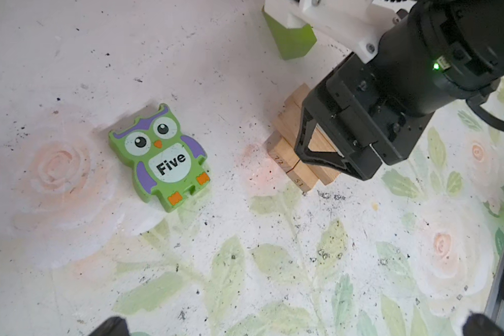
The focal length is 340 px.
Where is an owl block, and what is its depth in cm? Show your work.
Pixel: (163, 157)
Endpoints: (141, 118), (186, 198)
Size in pixels = √((186 - 141)² + (198 - 118)²) = 92 px
Real size ≈ 6.7 cm
Distance = focal length × real size / size in pixels = 340 × 6.7 / 92 = 24.8 cm
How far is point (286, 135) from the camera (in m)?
0.313
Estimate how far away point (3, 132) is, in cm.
23.5
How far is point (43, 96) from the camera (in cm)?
25.3
